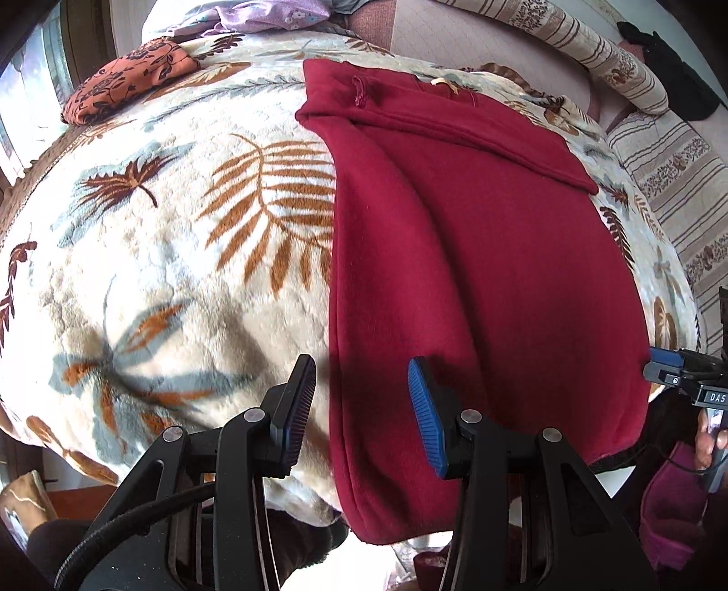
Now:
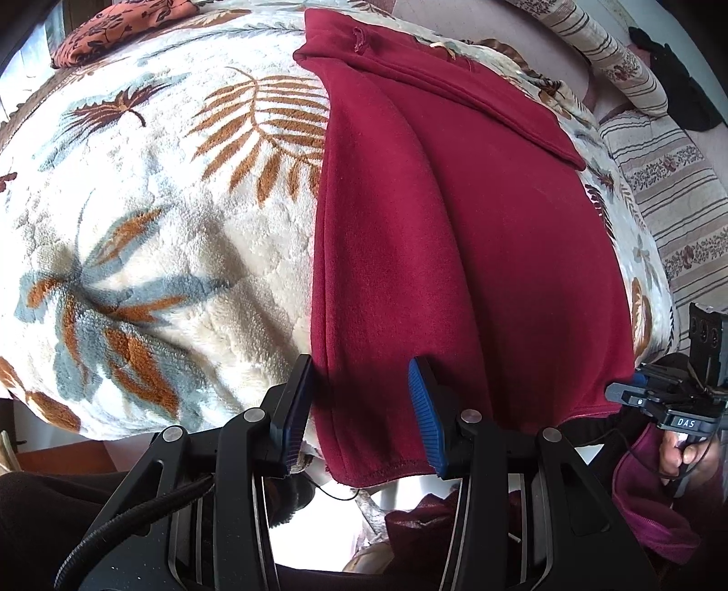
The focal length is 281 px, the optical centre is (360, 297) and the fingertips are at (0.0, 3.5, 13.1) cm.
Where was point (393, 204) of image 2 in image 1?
[402, 287]
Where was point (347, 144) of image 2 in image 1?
[355, 219]
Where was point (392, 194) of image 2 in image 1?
[401, 275]
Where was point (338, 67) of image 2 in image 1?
[341, 128]
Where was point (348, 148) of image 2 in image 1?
[356, 224]
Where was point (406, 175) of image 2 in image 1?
[414, 248]
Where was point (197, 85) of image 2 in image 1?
[204, 158]
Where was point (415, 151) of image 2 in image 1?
[422, 218]
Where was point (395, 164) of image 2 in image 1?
[403, 236]
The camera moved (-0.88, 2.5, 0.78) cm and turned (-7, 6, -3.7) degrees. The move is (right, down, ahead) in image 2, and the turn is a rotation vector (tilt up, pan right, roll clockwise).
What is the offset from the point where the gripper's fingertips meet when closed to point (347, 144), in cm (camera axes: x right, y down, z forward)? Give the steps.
Same point in image 1: (355, 219)
Lens distortion: too large to triangulate
Depth ≈ 14.6 cm
Right of the camera ≈ -0.7 cm
Down from the camera ≈ -8.9 cm
From the fingertips = (right, down, depth) − fingertips = (-0.7, -8.9, 14.6) − (0.0, 3.5, 13.1) = (-0.7, -12.4, 1.5) cm
Between the fingers? no
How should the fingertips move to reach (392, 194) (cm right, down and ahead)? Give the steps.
Same point in image 1: (401, 275)
Lens distortion: too large to triangulate
Depth ≈ 13.8 cm
Right of the camera ≈ 1.7 cm
Down from the camera ≈ -5.4 cm
From the fingertips = (right, down, depth) − fingertips = (1.7, -5.4, 13.8) − (0.0, 3.5, 13.1) = (1.7, -8.9, 0.7) cm
Between the fingers? no
